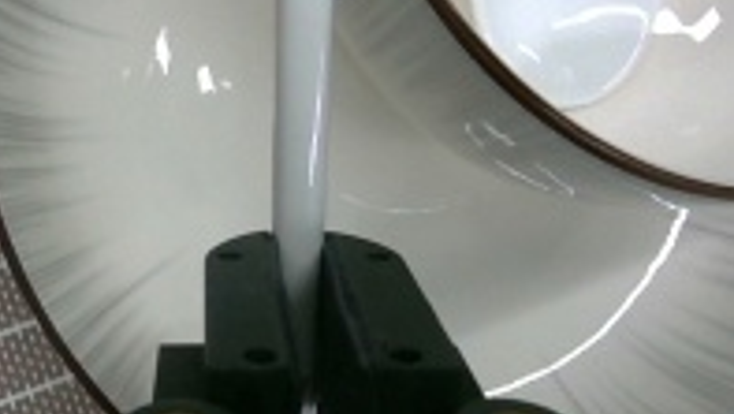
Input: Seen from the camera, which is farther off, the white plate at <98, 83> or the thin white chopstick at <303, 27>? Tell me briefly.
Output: The white plate sits farther back.
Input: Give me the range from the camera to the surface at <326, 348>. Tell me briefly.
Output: Depth: 9.5 cm.
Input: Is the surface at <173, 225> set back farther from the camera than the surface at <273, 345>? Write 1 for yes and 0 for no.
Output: 1
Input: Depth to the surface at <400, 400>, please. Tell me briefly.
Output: Roughly 7.7 cm from the viewpoint.
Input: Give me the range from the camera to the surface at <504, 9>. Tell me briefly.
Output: Somewhere near 15.6 cm.
